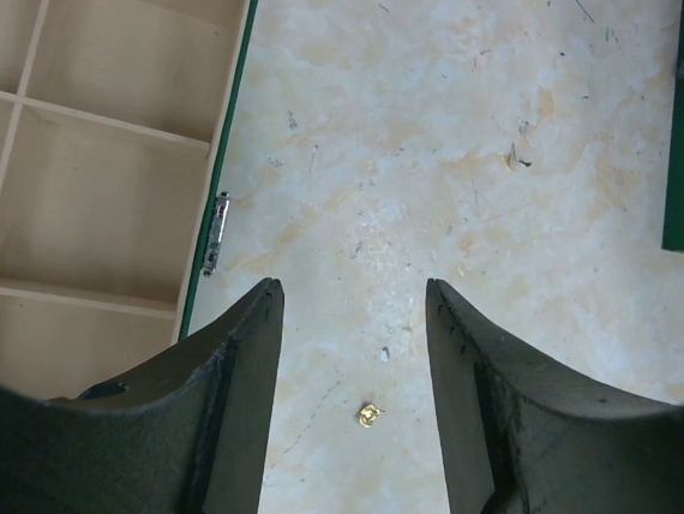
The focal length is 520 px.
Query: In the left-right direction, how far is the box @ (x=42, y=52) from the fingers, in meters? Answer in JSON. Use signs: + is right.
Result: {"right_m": -0.137}
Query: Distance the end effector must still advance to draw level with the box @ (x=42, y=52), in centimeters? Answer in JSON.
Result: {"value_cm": 12.3}
